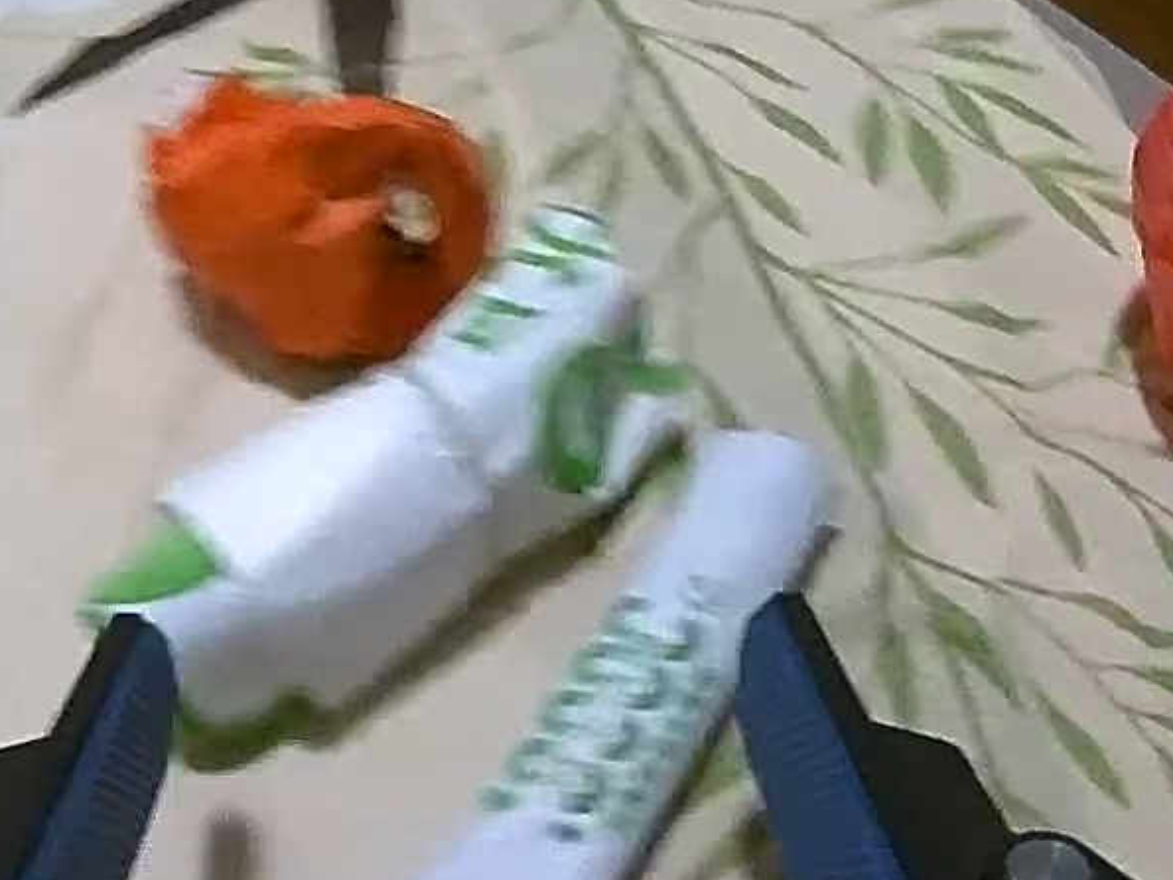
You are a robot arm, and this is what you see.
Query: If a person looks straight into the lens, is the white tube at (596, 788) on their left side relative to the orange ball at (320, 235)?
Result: yes
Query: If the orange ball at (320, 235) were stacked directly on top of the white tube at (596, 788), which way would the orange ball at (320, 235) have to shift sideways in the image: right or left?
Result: right
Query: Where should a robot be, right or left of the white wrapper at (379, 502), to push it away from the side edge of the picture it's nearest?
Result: left
